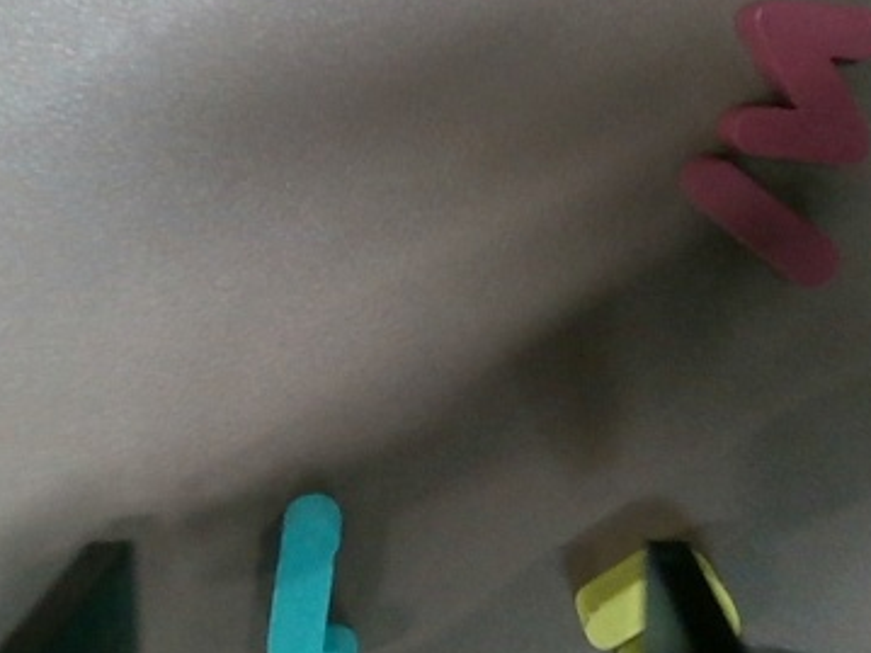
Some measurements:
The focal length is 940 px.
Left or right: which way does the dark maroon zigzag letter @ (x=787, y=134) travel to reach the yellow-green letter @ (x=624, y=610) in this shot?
left

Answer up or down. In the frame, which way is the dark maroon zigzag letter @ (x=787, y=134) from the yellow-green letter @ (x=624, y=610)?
up

